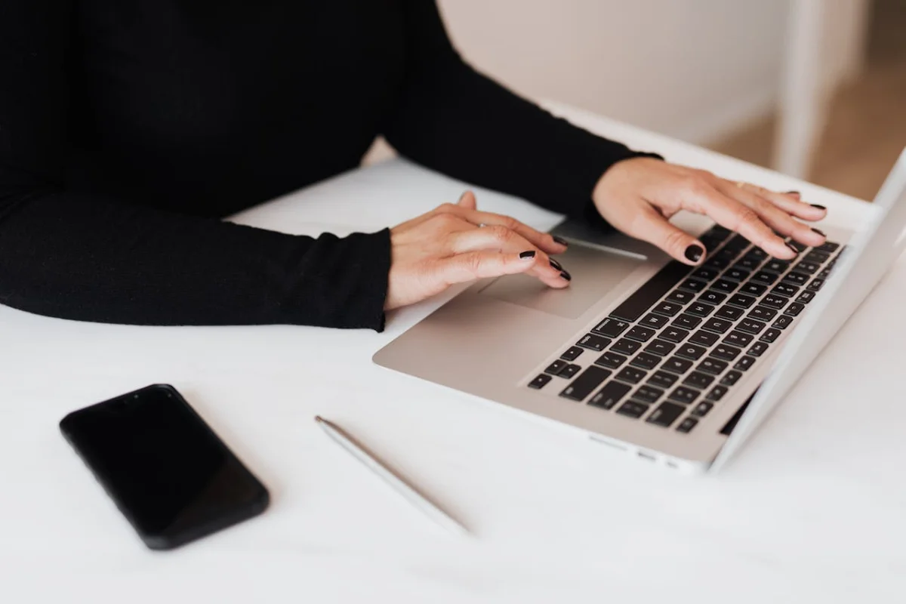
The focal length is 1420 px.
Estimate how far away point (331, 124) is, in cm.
140.1
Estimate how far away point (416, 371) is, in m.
1.025
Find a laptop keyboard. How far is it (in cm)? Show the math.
Location: (688, 331)
Endpoints: (569, 399), (838, 244)
Size in the image = sqrt((838 - 569)^2 + (399 - 244)^2) = 310 px
Actual size ≈ 22.6 cm
Depth = focal length * actual size / size in the image = 1420 * 22.6 / 310 = 103.5 cm
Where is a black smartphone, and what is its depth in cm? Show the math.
Location: (163, 466)
Endpoints: (80, 409), (243, 520)
Size in the image = sqrt((243 - 80)^2 + (520 - 409)^2) = 197 px
Actual size ≈ 12.9 cm
Depth = focal length * actual size / size in the image = 1420 * 12.9 / 197 = 93.0 cm
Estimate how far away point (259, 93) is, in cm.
130.1
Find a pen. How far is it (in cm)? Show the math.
Location: (390, 477)
Endpoints: (314, 417), (466, 534)
Size in the image = sqrt((466 - 314)^2 + (534 - 417)^2) = 192 px
Actual size ≈ 12.3 cm
Depth = focal length * actual size / size in the image = 1420 * 12.3 / 192 = 91.0 cm
